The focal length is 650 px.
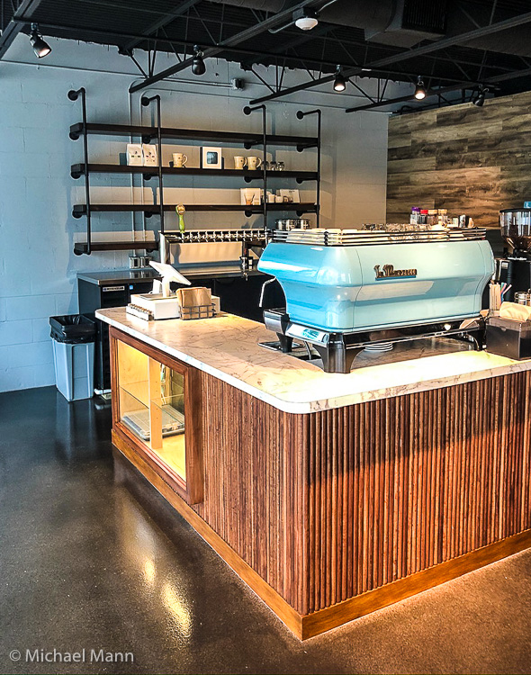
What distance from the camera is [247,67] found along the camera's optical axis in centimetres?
719

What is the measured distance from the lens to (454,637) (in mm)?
2533

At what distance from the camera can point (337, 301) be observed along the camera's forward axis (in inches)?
105

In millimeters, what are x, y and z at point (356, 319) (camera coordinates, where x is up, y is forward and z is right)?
(74, 2730, 383)

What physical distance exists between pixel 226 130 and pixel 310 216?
154 centimetres

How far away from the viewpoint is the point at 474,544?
299cm

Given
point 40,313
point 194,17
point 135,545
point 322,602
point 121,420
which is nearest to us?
point 322,602

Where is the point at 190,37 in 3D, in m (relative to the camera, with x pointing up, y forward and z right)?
(2.94, 6.38, -0.74)

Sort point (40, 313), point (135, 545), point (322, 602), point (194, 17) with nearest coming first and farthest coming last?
point (322, 602) < point (135, 545) < point (194, 17) < point (40, 313)

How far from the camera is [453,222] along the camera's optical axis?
674 centimetres

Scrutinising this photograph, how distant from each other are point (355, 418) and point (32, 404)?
4.17 metres

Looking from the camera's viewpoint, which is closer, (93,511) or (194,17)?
(93,511)

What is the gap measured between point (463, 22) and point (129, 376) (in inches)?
143

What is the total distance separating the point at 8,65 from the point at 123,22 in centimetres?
115

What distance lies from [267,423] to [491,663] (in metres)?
1.20

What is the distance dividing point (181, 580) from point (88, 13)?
477cm

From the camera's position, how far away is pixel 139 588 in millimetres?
2910

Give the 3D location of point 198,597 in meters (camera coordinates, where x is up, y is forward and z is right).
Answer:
(-1.13, 2.83, -0.29)

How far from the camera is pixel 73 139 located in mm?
6375

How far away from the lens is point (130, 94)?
21.8 feet

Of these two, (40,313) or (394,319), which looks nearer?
(394,319)

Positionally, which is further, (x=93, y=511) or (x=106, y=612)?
(x=93, y=511)

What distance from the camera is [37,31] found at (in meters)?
4.77
